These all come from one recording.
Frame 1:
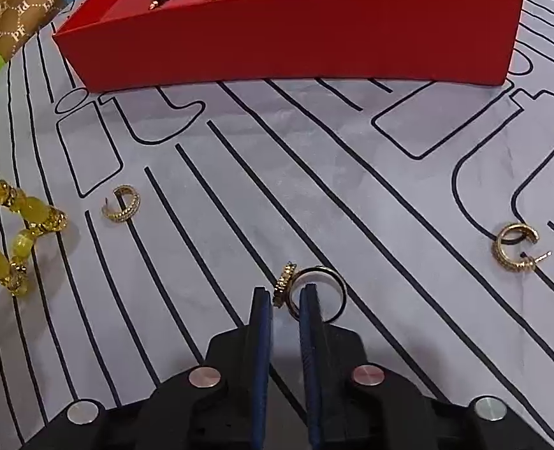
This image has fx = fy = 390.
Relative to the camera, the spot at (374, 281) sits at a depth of 13 cm.
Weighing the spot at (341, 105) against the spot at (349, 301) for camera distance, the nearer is the spot at (349, 301).
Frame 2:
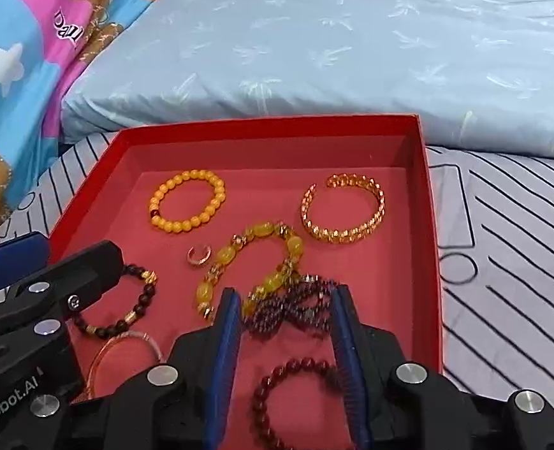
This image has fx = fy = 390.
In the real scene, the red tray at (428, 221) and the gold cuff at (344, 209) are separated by 8 cm, point to point.
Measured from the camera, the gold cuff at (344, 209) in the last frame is 27 cm away.
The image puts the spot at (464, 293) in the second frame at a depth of 21 cm.
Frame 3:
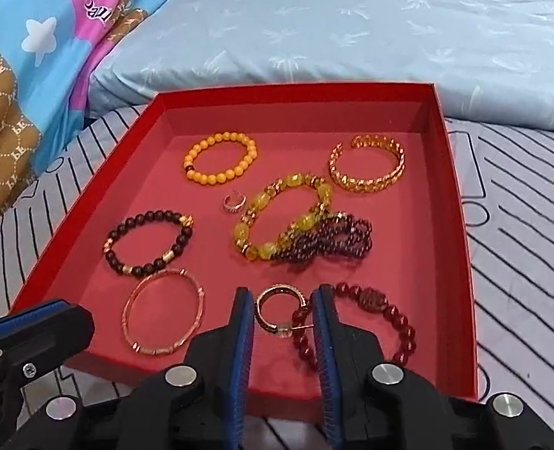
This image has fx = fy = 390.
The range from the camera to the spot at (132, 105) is 45 cm.
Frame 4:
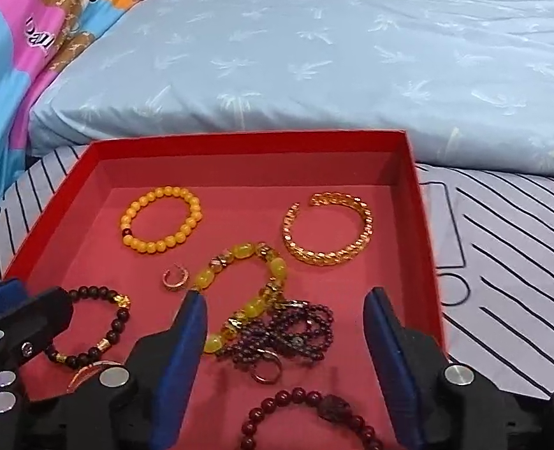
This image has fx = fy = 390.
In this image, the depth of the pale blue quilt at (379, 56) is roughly 36 cm.
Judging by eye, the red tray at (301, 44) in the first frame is 16 cm from the camera.
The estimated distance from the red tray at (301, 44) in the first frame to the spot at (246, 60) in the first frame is 3 cm.
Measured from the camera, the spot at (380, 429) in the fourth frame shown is 17 cm away.
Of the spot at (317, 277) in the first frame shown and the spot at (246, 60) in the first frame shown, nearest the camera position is the spot at (317, 277) in the first frame shown.
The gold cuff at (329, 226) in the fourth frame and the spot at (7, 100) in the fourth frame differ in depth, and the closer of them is the gold cuff at (329, 226) in the fourth frame.
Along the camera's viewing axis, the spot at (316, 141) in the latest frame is 26 cm out.
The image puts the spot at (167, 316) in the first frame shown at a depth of 14 cm.
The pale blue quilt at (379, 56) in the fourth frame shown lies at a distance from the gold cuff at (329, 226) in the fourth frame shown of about 21 cm.
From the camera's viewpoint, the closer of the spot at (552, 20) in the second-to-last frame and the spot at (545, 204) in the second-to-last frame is the spot at (545, 204) in the second-to-last frame.
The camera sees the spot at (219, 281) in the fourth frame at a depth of 24 cm.
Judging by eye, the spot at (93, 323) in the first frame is 14 cm from the camera.
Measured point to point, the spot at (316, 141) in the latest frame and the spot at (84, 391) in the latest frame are 22 cm apart.
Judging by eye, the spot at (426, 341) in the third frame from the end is 18 cm from the camera.
